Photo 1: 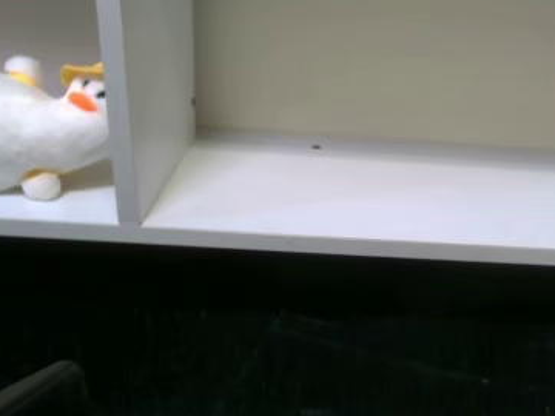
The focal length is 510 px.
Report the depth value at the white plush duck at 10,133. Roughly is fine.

333 millimeters from the camera.

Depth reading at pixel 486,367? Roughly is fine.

It's roughly 360 millimeters from the lens.

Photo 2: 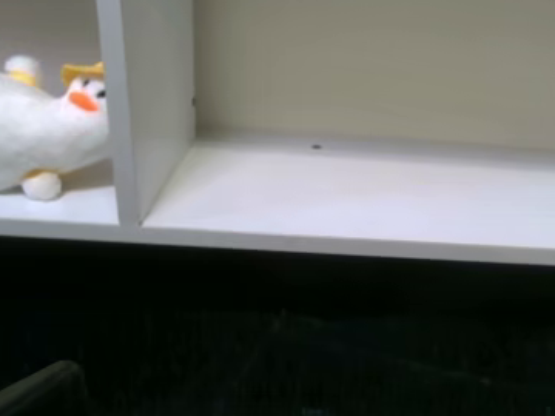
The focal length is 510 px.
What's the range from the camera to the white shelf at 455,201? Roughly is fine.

The depth is 388 millimeters.

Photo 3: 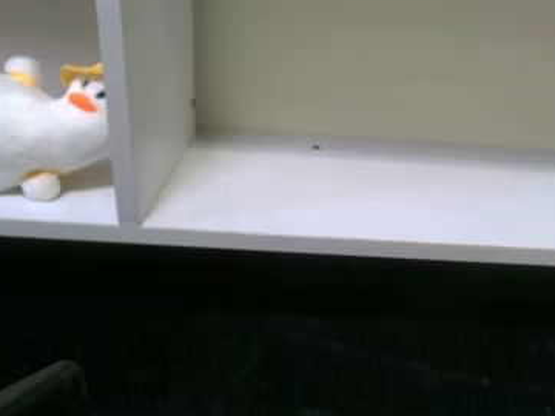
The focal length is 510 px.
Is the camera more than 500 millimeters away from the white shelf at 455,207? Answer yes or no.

no

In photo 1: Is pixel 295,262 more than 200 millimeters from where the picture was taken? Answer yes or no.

yes

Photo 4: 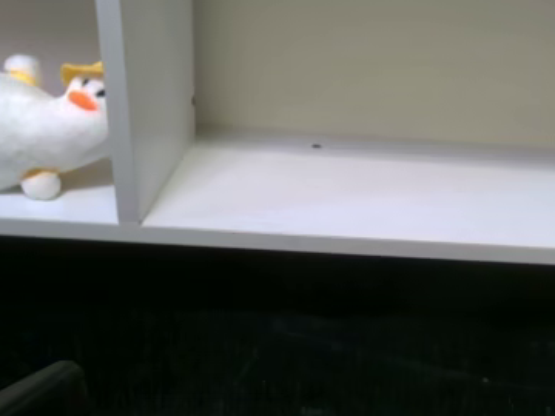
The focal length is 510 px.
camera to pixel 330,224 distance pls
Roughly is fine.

Somewhere near 346 millimeters.

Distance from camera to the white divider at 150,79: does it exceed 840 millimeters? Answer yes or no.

no

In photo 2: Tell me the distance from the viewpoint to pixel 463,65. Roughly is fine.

Pixel 463,65 sits about 475 millimeters away.

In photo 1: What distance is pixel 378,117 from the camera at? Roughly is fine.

504 millimeters, roughly.

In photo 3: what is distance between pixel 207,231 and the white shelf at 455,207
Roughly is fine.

Roughly 188 millimeters in a straight line.

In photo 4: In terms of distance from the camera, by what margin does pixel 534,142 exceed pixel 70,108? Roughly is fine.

Estimated 155 millimeters.

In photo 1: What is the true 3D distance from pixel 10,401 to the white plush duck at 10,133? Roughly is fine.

Roughly 291 millimeters in a straight line.

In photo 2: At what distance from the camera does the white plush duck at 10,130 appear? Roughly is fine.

The depth is 333 millimeters.

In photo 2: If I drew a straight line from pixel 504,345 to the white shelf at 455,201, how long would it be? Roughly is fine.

That's roughly 122 millimeters.

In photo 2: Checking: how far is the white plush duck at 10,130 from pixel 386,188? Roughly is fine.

Around 264 millimeters.

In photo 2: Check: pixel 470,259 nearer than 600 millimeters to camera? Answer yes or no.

yes

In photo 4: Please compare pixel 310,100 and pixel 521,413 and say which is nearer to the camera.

Looks like pixel 521,413.

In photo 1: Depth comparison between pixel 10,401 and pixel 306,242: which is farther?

Pixel 306,242 lies farther out.

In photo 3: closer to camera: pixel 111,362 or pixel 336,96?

Going with pixel 111,362.

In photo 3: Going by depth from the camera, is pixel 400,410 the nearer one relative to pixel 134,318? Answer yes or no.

yes

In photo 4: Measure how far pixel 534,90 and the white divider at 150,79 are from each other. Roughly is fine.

Just about 364 millimeters.

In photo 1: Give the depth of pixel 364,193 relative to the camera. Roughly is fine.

It's roughly 394 millimeters from the lens.

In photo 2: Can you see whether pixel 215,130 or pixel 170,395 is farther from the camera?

pixel 215,130

